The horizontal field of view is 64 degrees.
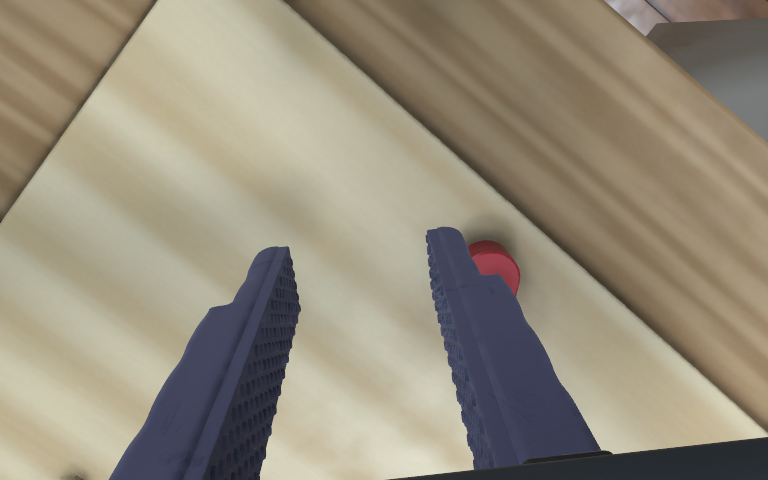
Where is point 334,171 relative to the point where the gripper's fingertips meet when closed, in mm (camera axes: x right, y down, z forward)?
(-16, -42, 76)

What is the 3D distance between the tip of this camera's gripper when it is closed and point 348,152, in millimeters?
89

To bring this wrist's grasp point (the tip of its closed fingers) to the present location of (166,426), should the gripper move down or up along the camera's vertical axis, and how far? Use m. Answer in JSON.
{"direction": "down", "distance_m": 0.024}

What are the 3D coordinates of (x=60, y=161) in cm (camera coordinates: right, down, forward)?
(-14.9, -3.6, 28.1)

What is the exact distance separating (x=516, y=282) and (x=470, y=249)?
0.026 meters

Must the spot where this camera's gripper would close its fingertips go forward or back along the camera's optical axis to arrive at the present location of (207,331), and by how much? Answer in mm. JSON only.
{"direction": "back", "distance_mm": 61}

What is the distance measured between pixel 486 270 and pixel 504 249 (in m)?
0.015

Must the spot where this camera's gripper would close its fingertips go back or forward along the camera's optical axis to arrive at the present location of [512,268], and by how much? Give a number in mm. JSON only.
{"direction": "forward", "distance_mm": 74}

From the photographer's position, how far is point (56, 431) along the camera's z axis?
327mm

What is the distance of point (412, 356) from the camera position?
315mm

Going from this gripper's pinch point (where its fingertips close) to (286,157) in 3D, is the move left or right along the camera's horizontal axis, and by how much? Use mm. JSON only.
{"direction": "left", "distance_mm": 37}

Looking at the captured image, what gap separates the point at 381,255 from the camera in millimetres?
297

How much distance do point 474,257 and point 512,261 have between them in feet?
0.058

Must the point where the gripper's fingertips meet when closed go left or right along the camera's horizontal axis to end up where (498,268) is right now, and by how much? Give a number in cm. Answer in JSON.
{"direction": "right", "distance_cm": 6.0}

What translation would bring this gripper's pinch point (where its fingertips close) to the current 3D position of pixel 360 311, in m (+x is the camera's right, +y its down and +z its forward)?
(-0.004, 0.026, 0.099)

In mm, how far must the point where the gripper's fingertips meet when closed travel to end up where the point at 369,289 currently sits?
96

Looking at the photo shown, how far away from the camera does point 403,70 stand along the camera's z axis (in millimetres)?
278

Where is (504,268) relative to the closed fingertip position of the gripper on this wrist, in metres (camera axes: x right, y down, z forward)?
(0.063, 0.003, 0.074)

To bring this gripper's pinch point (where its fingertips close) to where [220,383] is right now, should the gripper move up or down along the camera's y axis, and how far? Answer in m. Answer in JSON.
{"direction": "down", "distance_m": 0.019}

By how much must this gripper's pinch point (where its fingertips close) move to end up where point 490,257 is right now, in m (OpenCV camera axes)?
(0.056, -0.002, 0.072)
